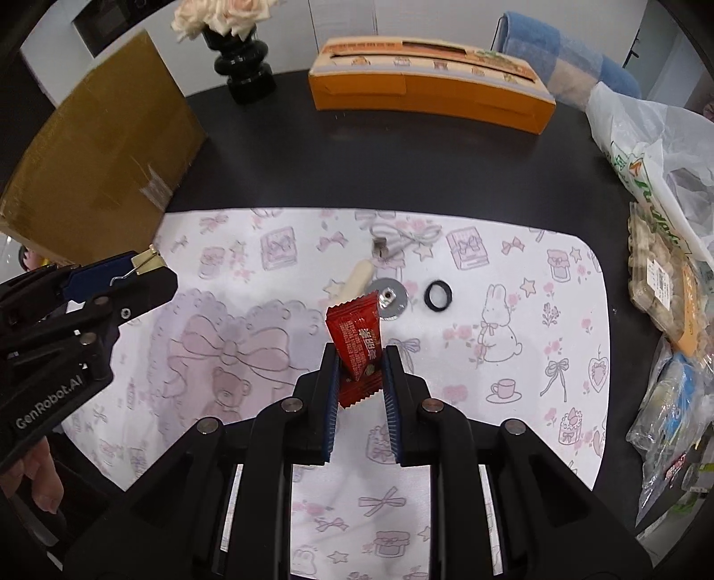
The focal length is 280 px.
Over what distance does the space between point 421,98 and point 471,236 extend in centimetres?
20.6

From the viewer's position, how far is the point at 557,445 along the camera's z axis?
18.1 centimetres

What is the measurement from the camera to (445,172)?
0.287 meters

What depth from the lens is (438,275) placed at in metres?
0.249

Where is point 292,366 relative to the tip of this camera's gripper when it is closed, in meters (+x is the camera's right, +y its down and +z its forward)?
(-0.059, 0.037, 0.102)

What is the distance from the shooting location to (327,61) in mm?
284

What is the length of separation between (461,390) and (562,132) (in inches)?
17.16

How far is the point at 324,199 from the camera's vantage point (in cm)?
28.6

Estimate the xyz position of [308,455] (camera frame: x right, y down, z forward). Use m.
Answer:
(-0.013, 0.046, 0.062)

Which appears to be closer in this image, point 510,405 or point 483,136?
point 510,405

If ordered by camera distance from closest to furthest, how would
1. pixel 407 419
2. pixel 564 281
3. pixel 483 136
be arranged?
pixel 407 419 → pixel 564 281 → pixel 483 136

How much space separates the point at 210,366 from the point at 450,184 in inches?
12.54

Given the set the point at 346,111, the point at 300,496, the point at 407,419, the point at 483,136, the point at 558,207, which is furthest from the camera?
the point at 346,111

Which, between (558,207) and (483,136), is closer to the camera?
(558,207)

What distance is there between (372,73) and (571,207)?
0.304 metres

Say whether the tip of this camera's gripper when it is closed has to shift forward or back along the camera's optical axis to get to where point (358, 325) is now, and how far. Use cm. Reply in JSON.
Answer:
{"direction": "back", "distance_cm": 2.2}

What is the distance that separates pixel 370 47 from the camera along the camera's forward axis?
0.951ft

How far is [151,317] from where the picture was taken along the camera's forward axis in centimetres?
25.6

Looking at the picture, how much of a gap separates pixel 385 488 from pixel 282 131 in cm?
43.5

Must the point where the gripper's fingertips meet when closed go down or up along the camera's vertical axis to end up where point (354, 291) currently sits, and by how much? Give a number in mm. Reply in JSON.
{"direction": "up", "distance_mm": 29}

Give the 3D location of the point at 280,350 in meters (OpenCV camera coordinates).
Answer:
(-0.070, 0.061, 0.237)

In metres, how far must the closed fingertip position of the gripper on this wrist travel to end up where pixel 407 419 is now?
0.059

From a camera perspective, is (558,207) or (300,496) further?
(558,207)

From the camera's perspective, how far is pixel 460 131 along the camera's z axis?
0.309 metres

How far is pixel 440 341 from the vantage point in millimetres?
229

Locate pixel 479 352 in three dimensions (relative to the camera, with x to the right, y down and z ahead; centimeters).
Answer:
(10.8, 6.2, 22.3)

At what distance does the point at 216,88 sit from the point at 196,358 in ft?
1.765
